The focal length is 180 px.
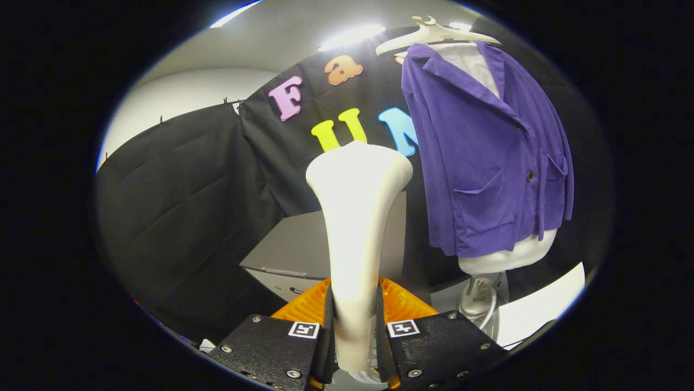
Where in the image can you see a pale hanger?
(433, 34)

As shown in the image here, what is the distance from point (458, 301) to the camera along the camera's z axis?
2.908 feet

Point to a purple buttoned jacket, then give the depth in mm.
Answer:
(483,157), 278 mm

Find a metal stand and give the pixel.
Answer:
(480,296)

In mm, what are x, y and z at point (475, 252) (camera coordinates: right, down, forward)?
(318, 147, 360)

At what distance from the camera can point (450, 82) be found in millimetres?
213

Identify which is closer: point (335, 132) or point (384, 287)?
point (384, 287)

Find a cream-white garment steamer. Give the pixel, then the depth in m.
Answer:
(355, 217), 0.113 m

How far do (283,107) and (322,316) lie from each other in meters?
1.15

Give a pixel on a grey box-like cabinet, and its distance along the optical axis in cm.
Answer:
(293, 244), 47.6 cm

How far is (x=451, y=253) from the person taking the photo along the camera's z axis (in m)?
0.42

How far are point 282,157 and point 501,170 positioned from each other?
42.44 inches

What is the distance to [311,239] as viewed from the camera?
468mm

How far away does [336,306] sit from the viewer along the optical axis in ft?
0.34

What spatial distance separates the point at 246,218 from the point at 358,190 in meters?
1.05

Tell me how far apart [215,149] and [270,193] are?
1.672 feet

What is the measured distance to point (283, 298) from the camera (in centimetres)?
54.0

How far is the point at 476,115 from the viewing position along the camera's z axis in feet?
0.79

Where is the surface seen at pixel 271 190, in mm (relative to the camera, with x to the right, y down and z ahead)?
(-535, -91, 1086)

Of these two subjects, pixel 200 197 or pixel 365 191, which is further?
pixel 200 197

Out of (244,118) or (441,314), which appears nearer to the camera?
(441,314)

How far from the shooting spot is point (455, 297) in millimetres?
947

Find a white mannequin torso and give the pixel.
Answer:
(509, 256)
